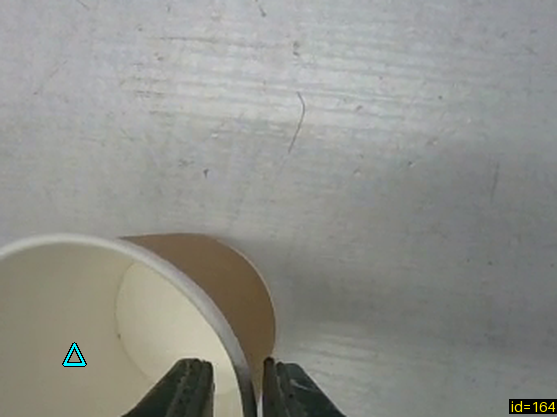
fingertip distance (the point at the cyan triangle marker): 8.1 centimetres.
